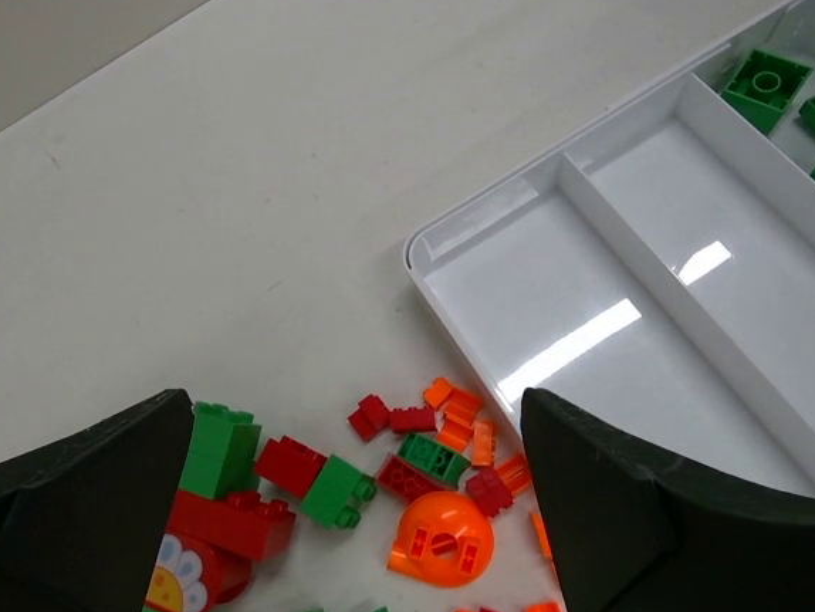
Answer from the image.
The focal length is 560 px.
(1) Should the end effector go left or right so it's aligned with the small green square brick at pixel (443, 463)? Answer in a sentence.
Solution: The side of the gripper that the small green square brick at pixel (443, 463) is on is the right.
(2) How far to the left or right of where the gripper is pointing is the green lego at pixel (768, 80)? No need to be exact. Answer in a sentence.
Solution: In the left-right direction, the green lego at pixel (768, 80) is displaced from the claw by 219 millimeters right.
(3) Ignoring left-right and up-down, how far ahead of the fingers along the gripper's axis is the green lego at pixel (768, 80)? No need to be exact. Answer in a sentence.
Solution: The remaining forward travel before the fingers are even with the green lego at pixel (768, 80) is 212 millimeters.
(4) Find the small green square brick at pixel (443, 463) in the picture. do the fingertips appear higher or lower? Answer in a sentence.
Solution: The fingertips are higher in the picture.
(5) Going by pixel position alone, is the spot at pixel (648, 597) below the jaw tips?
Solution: Yes.
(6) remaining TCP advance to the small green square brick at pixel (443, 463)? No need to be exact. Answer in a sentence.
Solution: The forward offset of the small green square brick at pixel (443, 463) from the gripper's fingertips along the gripper's axis is 45 millimeters.
